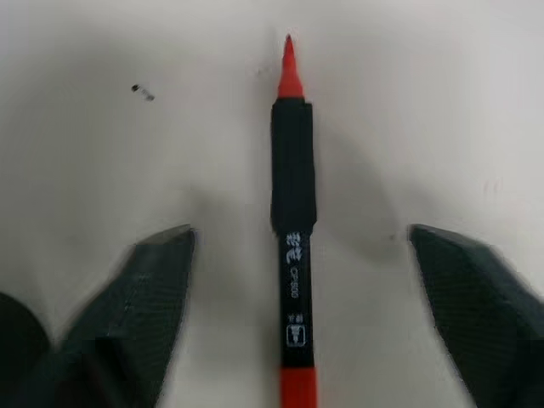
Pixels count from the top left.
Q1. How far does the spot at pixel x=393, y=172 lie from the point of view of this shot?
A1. Approx. 4.5 inches.

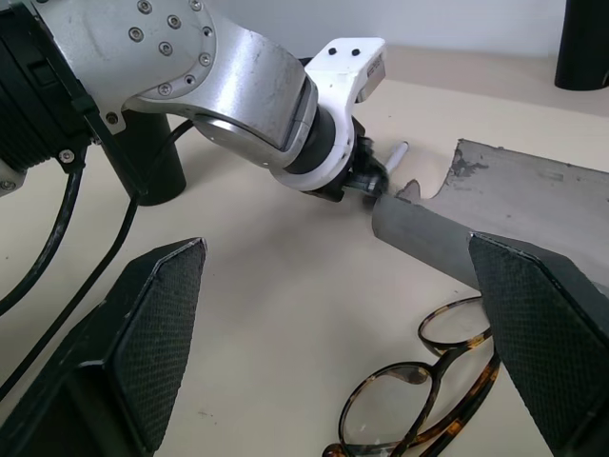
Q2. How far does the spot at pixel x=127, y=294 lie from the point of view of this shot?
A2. Approx. 2.6 inches.

